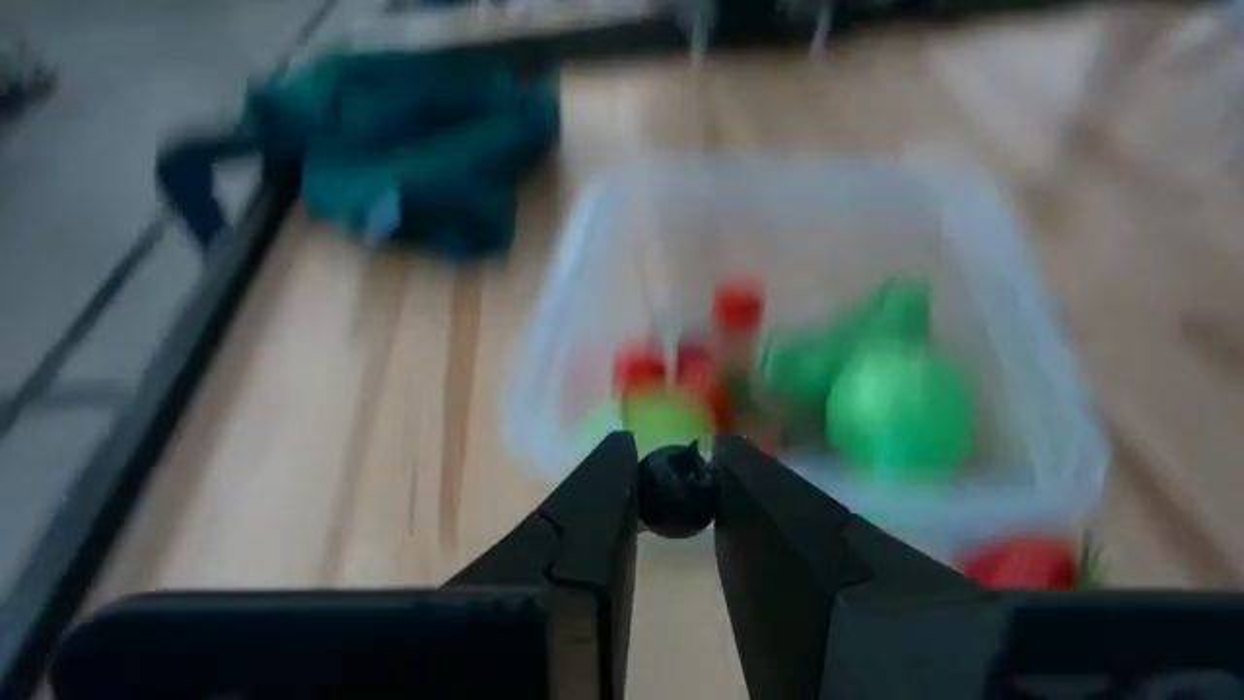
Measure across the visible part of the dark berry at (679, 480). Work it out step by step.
Physical size ~ 1.4 cm
Opposite edges: (679, 446), (679, 537)
Apparent size = 537 - 446 = 91 px
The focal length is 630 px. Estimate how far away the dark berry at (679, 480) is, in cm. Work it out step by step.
Depth = focal length * physical size / apparent size = 630 * 1.4 / 91 = 9.7 cm
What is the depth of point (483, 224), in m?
0.35
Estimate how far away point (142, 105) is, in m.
2.87
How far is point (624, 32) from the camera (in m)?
0.58
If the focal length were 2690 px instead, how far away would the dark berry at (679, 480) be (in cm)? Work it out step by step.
Depth = focal length * physical size / apparent size = 2690 * 1.4 / 91 = 41.4 cm
